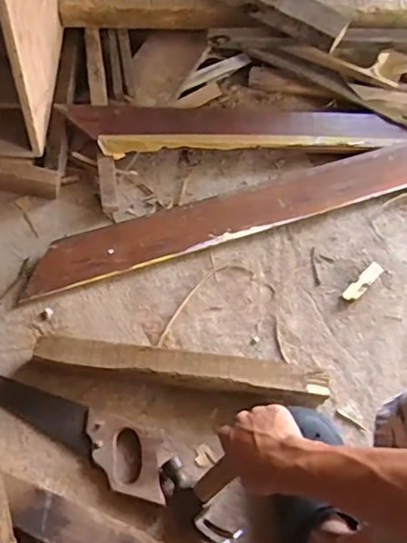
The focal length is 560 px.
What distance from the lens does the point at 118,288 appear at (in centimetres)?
93.3

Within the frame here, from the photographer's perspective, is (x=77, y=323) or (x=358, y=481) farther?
(x=77, y=323)

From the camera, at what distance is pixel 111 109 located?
1.00 m

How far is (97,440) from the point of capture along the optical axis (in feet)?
2.62

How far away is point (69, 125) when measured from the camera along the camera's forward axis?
999 mm

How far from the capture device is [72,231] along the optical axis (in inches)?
38.35

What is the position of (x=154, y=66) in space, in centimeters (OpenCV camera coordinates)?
(-9.6, -40.8, 107.8)

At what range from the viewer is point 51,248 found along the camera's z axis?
920 mm

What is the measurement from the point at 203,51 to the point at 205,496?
2.686 feet

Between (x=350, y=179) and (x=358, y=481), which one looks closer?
(x=358, y=481)

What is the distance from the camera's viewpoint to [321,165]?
3.471 ft

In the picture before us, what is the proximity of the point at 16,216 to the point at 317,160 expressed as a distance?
581mm

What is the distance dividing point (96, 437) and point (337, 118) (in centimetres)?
74.7

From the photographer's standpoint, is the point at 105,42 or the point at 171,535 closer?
the point at 171,535

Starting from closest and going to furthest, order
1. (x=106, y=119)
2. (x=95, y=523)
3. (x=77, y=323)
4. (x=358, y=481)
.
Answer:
(x=358, y=481), (x=95, y=523), (x=77, y=323), (x=106, y=119)

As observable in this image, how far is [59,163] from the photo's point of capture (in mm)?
1001

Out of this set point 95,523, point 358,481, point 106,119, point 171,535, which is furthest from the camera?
point 106,119

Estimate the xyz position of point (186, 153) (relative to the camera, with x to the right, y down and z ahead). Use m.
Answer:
(-0.034, -0.231, 1.077)

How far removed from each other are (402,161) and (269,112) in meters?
0.28

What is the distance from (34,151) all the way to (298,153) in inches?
19.82

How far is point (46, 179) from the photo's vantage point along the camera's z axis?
0.95m

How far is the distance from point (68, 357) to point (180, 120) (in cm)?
50.5

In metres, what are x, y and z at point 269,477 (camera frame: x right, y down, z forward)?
(0.063, 0.201, 0.565)
